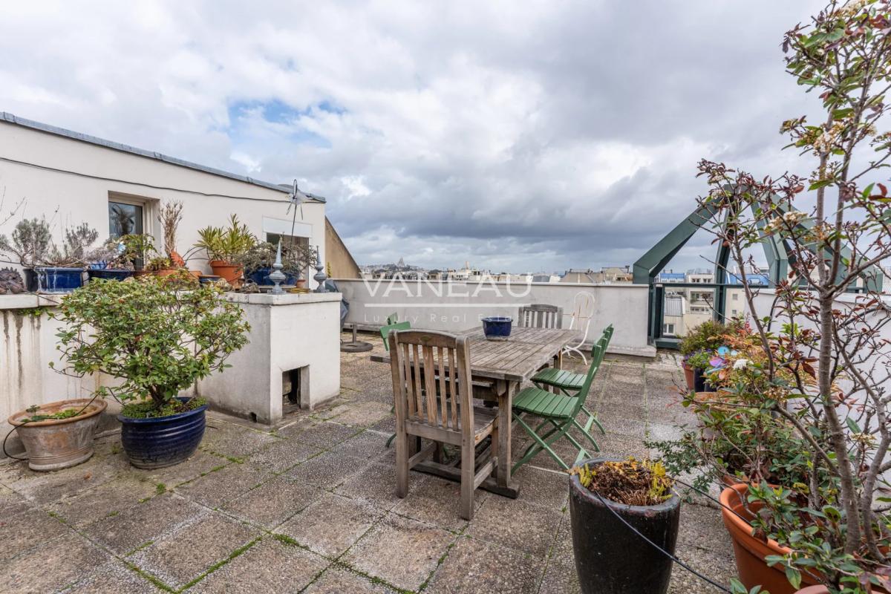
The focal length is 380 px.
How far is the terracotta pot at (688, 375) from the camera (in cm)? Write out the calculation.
Edges: (685, 361), (691, 391)
Actual size ≈ 33.9 cm
Size in the image = √((691 - 685)² + (391 - 361)²) = 31 px
Depth = focal length · actual size / size in the image = 380 · 33.9 / 31 = 415.5 cm
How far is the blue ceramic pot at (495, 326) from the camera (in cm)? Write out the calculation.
Edges: (482, 327), (512, 327)
Actual size ≈ 28.3 cm
Size in the image = 512 - 482 = 30 px
Depth = focal length · actual size / size in the image = 380 · 28.3 / 30 = 358.5 cm
